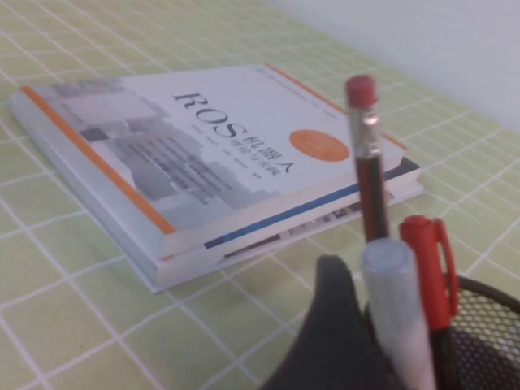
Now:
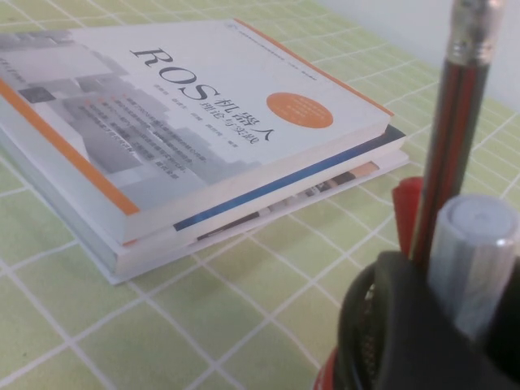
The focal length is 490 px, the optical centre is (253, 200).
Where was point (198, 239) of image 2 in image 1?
[225, 256]
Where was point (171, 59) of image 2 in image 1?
[206, 102]
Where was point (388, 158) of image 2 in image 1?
[403, 188]
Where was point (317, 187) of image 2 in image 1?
[333, 213]
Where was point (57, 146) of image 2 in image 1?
[110, 177]
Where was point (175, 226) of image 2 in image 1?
[205, 245]
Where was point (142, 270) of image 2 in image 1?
[177, 281]
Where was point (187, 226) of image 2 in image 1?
[215, 245]
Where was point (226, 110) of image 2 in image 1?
[252, 146]
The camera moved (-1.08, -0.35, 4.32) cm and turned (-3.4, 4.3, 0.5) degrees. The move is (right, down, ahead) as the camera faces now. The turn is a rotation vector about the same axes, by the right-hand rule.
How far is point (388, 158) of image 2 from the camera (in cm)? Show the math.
Match in image 1: (403, 188)
Lens distortion: small
Corrected for the turn = (403, 188) rotated by (3.4, -4.3, -0.5) degrees = (364, 158)
Parallax in x = 364 - 388 = -24 px
Pixels from centre = 364 - 253 = 111 px
Depth = (focal length · move right - pixels from centre · move ahead) / parallax = (490 · (-1.08) - 111 · 4.32) / (-24) = (-529.2 - 479.52) / (-24) = -1008.72 / (-24) = 42.0 cm
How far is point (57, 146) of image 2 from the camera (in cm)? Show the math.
Match in image 1: (110, 177)
Lens distortion: small
Corrected for the turn = (110, 177) rotated by (3.4, -4.3, -0.5) degrees = (68, 148)
Parallax in x = 68 - 57 = 11 px
Pixels from centre = 68 - 253 = -185 px
Depth = (focal length · move right - pixels from centre · move ahead) / parallax = (490 · (-1.08) - (-185) · 4.32) / 11 = (-529.2 - (-799.2)) / 11 = 270 / 11 = 24.5 cm
